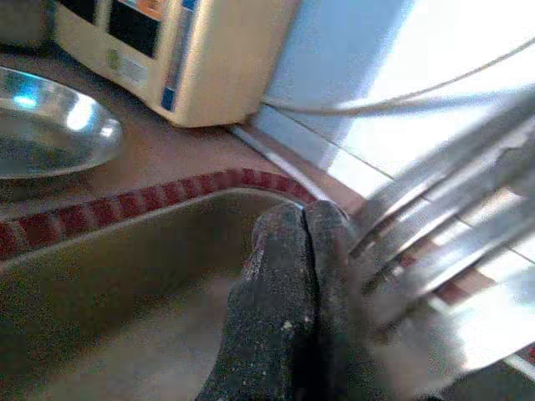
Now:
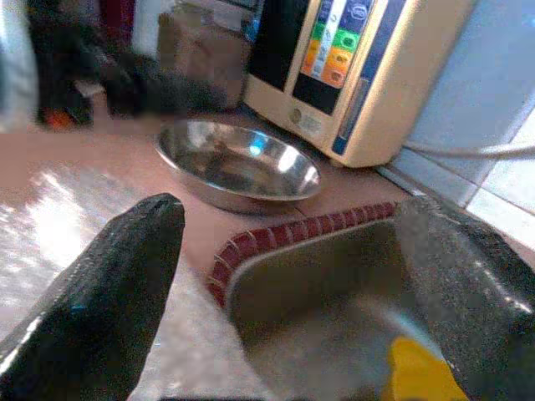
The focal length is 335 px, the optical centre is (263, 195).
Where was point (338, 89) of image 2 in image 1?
[159, 22]
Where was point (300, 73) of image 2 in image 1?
[115, 1]
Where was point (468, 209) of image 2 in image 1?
[329, 171]
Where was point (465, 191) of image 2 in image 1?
[325, 152]
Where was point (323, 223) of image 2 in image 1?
[124, 203]
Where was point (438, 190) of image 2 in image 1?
[298, 152]
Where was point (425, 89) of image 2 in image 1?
[274, 31]
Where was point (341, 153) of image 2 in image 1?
[171, 109]
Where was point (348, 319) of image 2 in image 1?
[193, 311]
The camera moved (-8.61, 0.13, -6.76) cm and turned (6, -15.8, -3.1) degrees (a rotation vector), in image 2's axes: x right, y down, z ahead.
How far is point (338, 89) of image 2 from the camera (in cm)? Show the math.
In image 1: (159, 22)
Lens distortion: small
Without the rotation = (159, 22) rotated by (-6, 15.8, 3.1) degrees = (265, 68)
Parallax in x = 265 − 338 = -73 px
Pixels from centre = 265 − 263 = 2 px
Depth = (focal length × move right − pixels from centre × move ahead) ÷ parallax = (335 × (-8.61) − 2 × (-6.76)) ÷ (-73) = (-2884.35 − (-13.52)) ÷ (-73) = -2870.83 ÷ (-73) = 39.3 cm
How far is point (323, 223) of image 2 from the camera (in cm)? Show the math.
In image 1: (124, 203)
Lens distortion: small
Without the rotation = (124, 203) rotated by (-6, 15.8, 3.1) degrees = (222, 232)
Parallax in x = 222 − 323 = -101 px
Pixels from centre = 222 − 263 = -41 px
Depth = (focal length × move right − pixels from centre × move ahead) ÷ parallax = (335 × (-8.61) − (-41) × (-6.76)) ÷ (-101) = (-2884.35 − 277.16) ÷ (-101) = -3161.51 ÷ (-101) = 31.3 cm
